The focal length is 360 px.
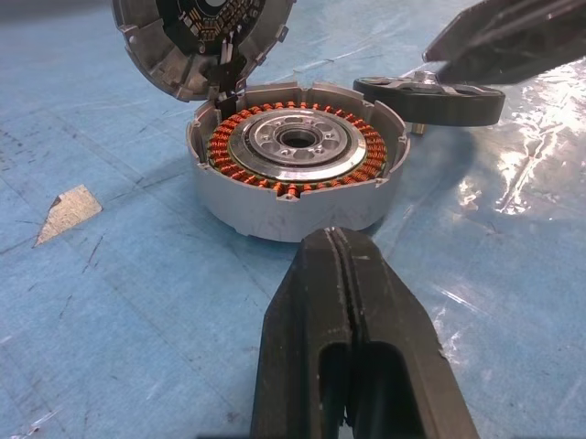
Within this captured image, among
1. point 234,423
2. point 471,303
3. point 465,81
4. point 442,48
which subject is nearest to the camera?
point 234,423

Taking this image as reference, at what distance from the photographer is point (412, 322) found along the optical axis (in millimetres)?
65

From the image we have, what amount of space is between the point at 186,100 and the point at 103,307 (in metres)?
0.092

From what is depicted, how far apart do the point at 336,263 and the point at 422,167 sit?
0.455 ft

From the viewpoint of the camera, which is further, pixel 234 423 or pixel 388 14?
pixel 388 14

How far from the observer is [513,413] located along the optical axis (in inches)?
4.18

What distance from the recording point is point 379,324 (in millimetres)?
62

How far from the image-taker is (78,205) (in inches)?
6.46

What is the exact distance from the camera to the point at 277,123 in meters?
0.169

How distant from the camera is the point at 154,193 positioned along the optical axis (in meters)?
0.172

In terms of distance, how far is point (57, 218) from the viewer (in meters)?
0.157

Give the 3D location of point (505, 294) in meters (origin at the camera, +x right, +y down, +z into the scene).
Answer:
(0.081, 0.029, 0.137)

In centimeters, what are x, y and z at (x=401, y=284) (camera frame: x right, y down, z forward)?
(2.2, 1.3, 7.4)

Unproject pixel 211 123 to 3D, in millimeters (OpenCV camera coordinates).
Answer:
(-39, -46, 172)

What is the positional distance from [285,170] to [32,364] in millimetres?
106

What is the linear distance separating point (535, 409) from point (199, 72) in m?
0.175

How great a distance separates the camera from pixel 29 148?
19.5 cm

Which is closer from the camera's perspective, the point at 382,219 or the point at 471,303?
the point at 471,303

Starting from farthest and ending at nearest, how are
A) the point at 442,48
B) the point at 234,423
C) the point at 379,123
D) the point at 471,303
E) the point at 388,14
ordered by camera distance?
the point at 388,14 → the point at 442,48 → the point at 379,123 → the point at 471,303 → the point at 234,423

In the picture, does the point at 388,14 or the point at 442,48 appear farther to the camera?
the point at 388,14

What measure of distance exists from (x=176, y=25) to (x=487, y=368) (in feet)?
0.545

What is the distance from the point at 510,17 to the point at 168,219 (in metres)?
0.165

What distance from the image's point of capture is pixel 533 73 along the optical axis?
143mm
